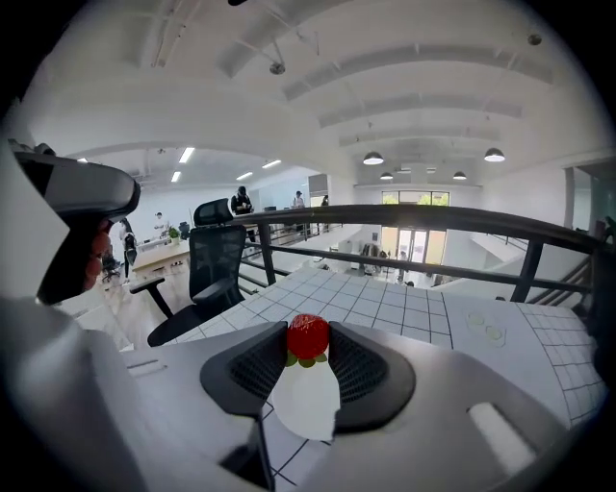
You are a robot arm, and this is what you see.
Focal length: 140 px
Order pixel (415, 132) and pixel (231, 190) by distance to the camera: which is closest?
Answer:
pixel (415, 132)
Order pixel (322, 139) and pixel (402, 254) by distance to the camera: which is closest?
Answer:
pixel (322, 139)
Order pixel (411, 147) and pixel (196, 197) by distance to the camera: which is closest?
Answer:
pixel (411, 147)
